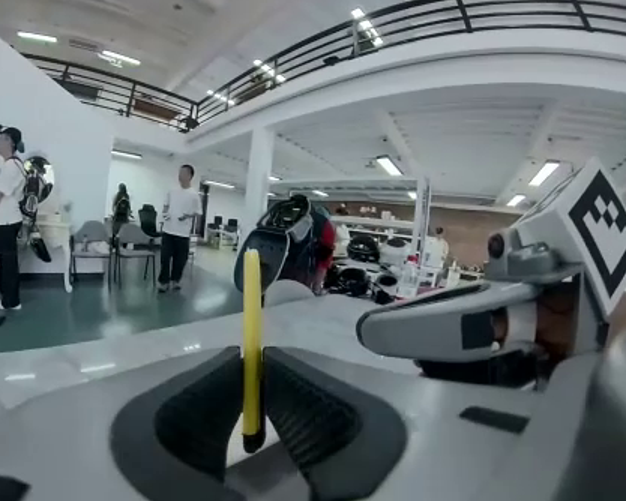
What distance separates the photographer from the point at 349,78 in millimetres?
2087

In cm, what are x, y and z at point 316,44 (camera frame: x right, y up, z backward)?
(22.1, 284.4, -253.2)

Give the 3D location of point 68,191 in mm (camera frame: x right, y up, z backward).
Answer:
(-2718, 677, -1558)

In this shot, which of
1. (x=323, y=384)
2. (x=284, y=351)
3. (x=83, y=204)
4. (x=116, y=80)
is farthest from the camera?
(x=116, y=80)

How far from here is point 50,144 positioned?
49.59 inches

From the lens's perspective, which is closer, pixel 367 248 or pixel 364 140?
pixel 367 248

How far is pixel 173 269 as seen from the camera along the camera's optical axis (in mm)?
2494

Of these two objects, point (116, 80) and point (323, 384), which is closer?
point (323, 384)

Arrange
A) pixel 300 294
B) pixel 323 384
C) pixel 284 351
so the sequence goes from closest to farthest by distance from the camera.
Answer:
pixel 323 384 < pixel 284 351 < pixel 300 294

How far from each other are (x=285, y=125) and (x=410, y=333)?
3.202 metres

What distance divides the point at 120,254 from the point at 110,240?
216mm

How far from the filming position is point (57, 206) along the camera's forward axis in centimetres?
147.6

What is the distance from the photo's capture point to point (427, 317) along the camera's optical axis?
0.408 ft

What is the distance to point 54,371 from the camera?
18.6 centimetres

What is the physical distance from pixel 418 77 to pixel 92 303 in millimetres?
3773

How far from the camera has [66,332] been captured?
1.008 metres

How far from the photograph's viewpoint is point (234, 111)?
119.24 inches

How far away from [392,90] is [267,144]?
1713mm

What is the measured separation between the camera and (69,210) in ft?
5.289

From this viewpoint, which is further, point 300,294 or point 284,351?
point 300,294

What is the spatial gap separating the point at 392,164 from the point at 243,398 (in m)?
4.015

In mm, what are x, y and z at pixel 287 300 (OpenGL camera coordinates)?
(-92, -190, -847)

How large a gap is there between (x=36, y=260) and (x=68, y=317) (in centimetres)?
110.0
